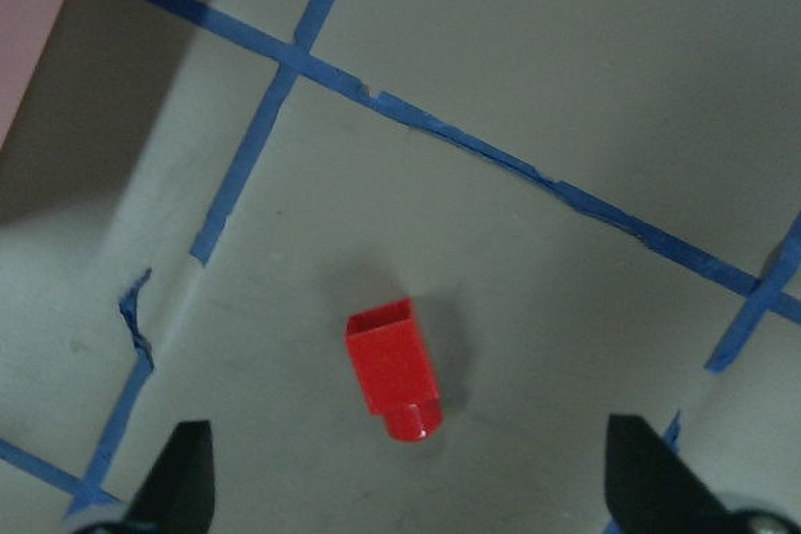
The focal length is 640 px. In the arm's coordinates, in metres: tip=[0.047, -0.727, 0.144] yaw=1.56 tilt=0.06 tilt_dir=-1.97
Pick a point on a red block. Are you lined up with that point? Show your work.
Red block: pixel (385, 342)
Where the gripper would land: (403, 321)
Gap right in the image: about -0.008 m
Gap up in the image: about -0.009 m
Image right, in the arm's axes = (cos(yaw), sin(yaw)) = (cos(1.56), sin(1.56)) = (0.011, 1.000)
Image up, in the arm's axes = (-sin(yaw), cos(yaw)) = (-1.000, 0.011)
Move = gap right * image right + gap up * image up = -0.008 * (0.011, 1.000) + (-0.009) * (-1.000, 0.011) = (0.009, -0.008) m
New position = tip + move = (0.047, -0.727) + (0.009, -0.008) = (0.056, -0.735) m
Distance to move = sqrt(0.009^2 + (-0.008)^2) = 0.012 m
Lined up (within 0.02 m)? 0.012 < 0.02, so yes
